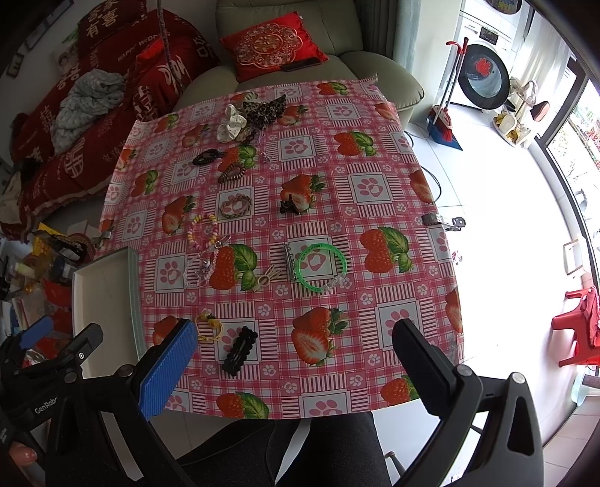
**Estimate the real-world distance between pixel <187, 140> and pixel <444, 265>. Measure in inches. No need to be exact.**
25

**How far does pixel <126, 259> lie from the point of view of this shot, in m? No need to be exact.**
0.39

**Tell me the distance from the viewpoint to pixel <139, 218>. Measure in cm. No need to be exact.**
43

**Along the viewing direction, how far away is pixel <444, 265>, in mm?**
336

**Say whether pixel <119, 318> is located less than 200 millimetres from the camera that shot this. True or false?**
false

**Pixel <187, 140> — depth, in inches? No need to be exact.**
20

